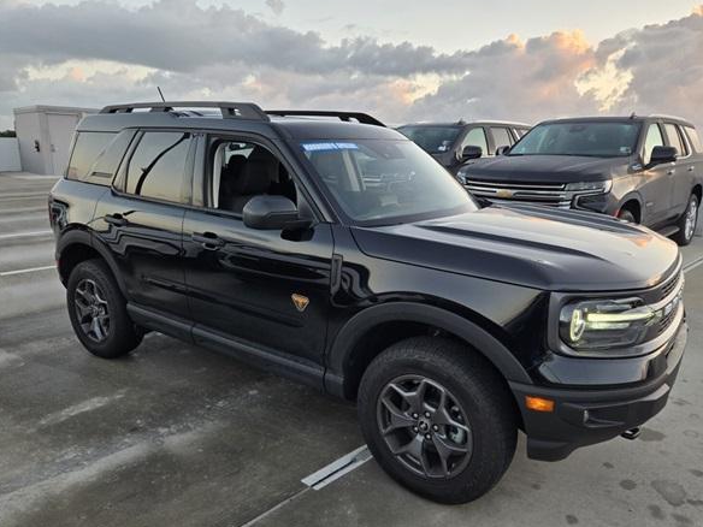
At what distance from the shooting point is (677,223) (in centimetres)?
884

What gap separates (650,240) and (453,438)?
1588mm

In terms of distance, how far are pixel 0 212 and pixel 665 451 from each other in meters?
14.3

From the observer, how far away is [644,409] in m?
2.43

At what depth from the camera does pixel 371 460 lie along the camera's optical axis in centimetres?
315

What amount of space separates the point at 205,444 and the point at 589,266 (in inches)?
89.4

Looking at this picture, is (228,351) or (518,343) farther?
(228,351)

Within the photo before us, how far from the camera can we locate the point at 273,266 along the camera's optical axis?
319 cm

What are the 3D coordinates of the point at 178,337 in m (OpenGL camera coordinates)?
(-1.17, -0.50, -3.94)

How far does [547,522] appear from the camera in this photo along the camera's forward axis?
2647 millimetres

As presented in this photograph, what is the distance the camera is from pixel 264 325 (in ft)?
11.0

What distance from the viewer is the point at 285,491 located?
2874mm

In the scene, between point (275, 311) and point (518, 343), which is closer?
point (518, 343)

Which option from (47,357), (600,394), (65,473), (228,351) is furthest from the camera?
(47,357)

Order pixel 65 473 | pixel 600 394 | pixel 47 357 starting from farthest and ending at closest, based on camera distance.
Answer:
pixel 47 357, pixel 65 473, pixel 600 394

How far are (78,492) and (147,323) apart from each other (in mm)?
1430

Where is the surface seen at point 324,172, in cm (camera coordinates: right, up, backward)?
(-15, 51, -326)

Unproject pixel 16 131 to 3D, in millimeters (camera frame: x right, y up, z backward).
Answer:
(-18400, 7238, -31978)

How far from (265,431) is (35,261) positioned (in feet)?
20.0

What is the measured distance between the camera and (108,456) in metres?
3.19

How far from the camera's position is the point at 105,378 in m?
4.22

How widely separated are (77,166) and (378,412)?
331 centimetres

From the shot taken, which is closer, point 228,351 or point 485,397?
point 485,397
